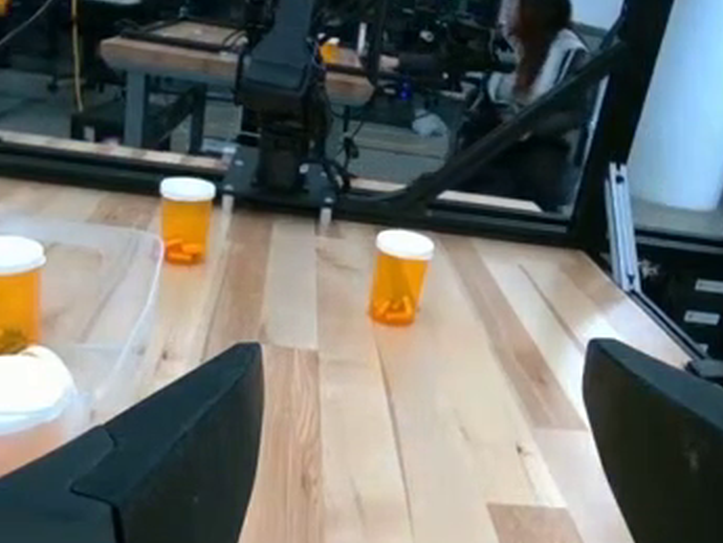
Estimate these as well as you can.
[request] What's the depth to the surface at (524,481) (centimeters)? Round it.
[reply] Around 39 centimeters
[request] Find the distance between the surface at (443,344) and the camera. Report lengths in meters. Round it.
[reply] Around 0.53 meters
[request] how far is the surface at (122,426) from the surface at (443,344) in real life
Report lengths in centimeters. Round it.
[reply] Around 47 centimeters
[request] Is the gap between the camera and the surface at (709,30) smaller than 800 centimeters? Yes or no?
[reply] Yes
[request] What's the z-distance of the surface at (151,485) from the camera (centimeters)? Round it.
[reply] Around 7 centimeters
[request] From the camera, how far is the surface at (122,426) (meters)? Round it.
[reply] Around 0.08 meters
